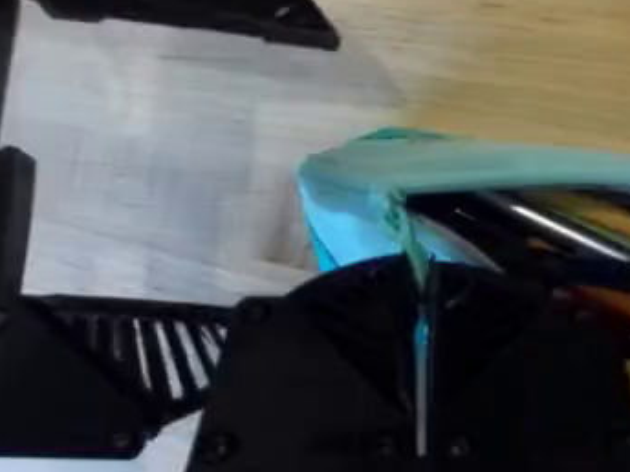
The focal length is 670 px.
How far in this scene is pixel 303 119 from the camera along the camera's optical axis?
0.34 metres

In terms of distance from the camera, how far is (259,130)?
344 millimetres

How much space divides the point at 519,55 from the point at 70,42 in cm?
24.4

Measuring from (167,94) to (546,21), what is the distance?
0.20 metres

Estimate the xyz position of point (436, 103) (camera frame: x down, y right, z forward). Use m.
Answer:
(-0.064, 0.059, 0.317)

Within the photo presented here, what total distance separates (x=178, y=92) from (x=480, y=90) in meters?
0.16

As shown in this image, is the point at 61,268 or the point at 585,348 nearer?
the point at 585,348

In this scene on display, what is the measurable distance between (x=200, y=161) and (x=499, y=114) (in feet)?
0.50

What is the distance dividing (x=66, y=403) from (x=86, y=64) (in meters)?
0.25

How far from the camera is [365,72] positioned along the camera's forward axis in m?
0.33

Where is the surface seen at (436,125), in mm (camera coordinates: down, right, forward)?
(-53, 59, 316)

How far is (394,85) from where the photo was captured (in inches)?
12.79

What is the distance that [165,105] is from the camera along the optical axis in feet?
1.19

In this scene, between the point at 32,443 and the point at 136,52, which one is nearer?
the point at 32,443

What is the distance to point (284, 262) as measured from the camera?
0.33 meters

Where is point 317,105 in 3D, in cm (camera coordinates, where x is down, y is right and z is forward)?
(-6.6, 0.2, 33.6)

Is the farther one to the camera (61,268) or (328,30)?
(61,268)

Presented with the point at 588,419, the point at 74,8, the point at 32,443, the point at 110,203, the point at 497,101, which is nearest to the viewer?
the point at 588,419

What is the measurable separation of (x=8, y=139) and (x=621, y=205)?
0.32 m

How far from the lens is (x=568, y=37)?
0.988 feet

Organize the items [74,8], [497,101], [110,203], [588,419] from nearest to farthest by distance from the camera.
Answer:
[588,419]
[74,8]
[497,101]
[110,203]

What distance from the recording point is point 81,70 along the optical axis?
38.3cm

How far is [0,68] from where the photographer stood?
0.675ft
